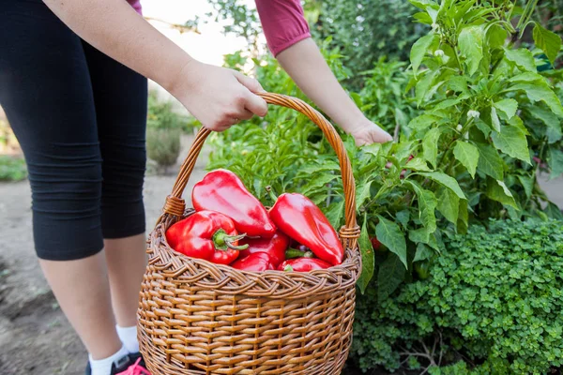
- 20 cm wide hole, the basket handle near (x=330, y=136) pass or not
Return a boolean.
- false
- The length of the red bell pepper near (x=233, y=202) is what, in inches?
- 5.6 in
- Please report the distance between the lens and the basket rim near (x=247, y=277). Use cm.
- 72.1 cm
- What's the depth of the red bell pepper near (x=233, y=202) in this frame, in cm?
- 90.0 cm
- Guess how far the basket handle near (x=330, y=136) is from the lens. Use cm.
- 80.4 cm
